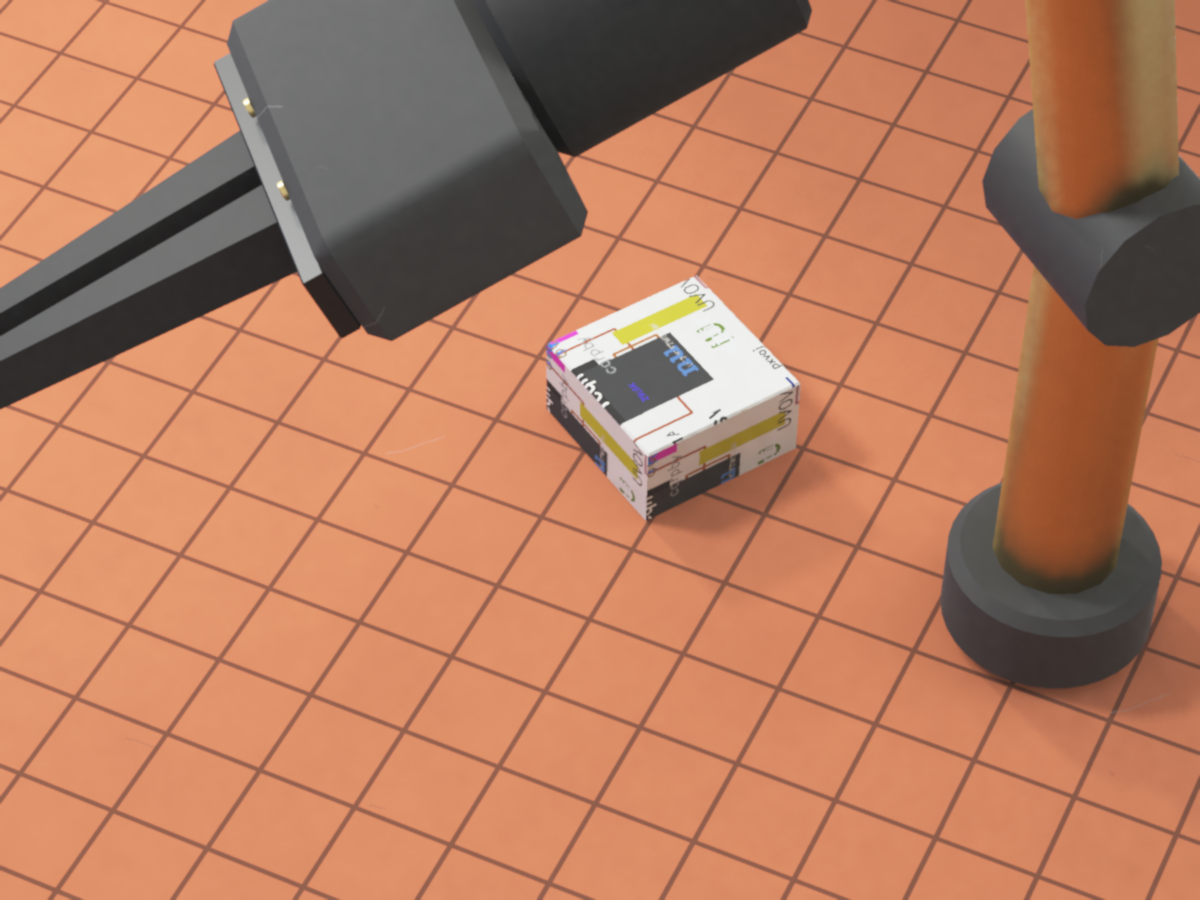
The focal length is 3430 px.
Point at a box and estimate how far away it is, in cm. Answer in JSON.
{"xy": [672, 397], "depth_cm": 119.7}
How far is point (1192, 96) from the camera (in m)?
1.361
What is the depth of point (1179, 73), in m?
1.371
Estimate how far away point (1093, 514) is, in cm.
111.0
